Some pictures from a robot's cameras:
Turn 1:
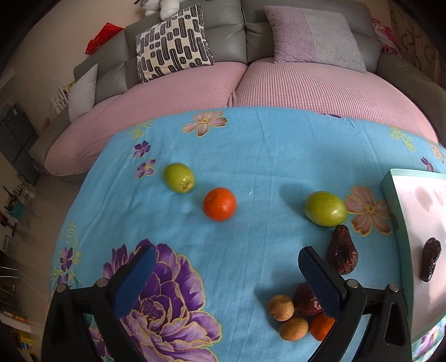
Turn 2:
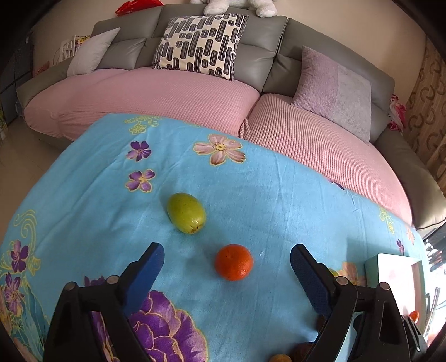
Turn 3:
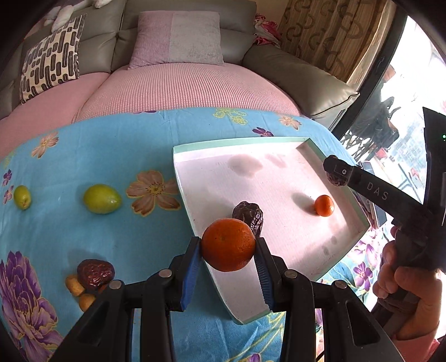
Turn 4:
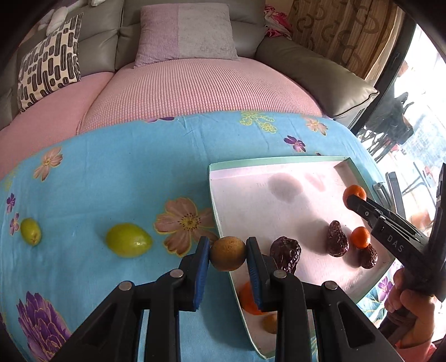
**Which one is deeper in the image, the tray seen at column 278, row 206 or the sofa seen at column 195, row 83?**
the sofa

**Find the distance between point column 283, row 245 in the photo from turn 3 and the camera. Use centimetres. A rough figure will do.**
~21 cm

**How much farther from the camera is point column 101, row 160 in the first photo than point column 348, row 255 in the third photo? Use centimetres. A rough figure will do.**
10 cm

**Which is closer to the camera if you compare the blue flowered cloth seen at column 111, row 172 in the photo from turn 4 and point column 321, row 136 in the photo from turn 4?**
the blue flowered cloth seen at column 111, row 172 in the photo from turn 4

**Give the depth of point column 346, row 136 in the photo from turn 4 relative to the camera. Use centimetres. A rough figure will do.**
~39 cm

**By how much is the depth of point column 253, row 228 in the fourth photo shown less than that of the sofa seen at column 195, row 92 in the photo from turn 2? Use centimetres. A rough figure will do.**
24 cm

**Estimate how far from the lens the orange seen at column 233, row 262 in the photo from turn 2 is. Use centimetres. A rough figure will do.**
~16 cm

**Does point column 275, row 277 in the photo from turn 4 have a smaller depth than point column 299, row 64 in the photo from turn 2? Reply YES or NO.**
YES

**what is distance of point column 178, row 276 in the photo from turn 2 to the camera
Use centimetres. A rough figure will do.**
~16 cm

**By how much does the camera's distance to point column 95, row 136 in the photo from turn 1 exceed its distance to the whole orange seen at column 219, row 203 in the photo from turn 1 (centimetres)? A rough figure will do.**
~34 cm

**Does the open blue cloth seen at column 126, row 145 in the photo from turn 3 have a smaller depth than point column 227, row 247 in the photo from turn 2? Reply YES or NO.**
NO

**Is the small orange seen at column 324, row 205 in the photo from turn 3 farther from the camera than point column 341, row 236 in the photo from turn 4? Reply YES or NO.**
YES

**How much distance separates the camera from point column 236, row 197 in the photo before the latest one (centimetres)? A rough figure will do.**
~24 cm

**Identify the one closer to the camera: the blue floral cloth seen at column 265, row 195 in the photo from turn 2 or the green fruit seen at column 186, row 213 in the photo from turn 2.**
the green fruit

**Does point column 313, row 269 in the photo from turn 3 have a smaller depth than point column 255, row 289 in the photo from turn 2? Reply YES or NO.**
NO

